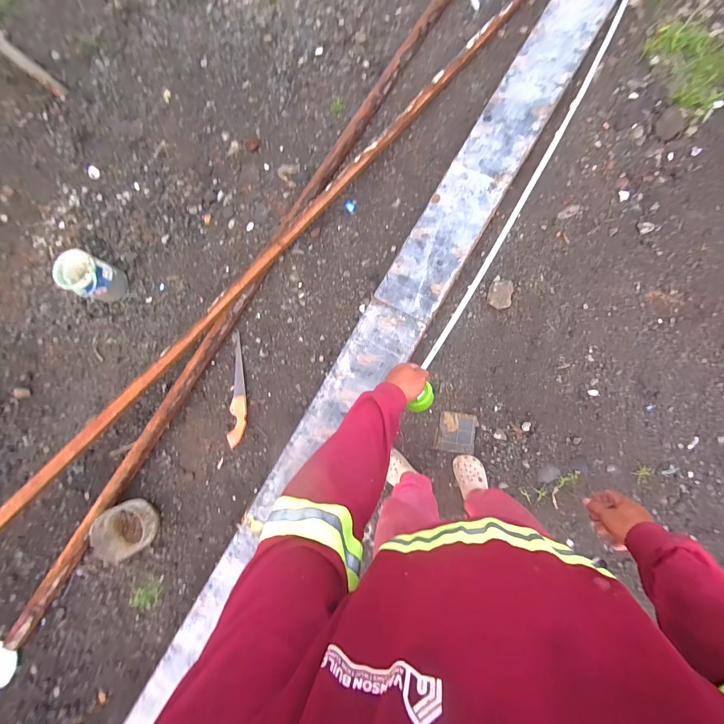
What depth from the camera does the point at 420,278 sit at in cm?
131.3

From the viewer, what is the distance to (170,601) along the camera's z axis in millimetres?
1345

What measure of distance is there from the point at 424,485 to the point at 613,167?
4.730ft

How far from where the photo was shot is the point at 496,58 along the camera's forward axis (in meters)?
1.420

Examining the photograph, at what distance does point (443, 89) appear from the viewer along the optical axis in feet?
4.714

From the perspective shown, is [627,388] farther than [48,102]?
No

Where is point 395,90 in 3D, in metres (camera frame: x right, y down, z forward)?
(0.148, -1.213, 1.457)

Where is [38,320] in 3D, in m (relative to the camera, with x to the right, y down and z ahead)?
(-1.531, -0.195, 1.548)

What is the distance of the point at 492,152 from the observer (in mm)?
1320

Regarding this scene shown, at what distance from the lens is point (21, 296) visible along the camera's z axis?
150.5 cm

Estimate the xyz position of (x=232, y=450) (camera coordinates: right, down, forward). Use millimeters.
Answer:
(-554, 380, 1394)

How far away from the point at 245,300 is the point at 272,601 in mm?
1341

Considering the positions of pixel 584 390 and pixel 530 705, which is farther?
pixel 584 390

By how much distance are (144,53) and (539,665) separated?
8.179 feet

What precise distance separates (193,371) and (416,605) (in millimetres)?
1400

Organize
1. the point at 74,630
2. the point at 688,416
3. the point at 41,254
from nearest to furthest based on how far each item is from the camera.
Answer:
the point at 688,416, the point at 74,630, the point at 41,254

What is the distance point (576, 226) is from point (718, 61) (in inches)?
30.94

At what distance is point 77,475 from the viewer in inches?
56.43

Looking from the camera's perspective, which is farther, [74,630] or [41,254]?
[41,254]

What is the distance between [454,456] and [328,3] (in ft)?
7.042

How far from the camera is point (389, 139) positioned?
141.6 centimetres

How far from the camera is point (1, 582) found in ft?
4.519

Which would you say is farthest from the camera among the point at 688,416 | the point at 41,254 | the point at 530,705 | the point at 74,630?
the point at 41,254
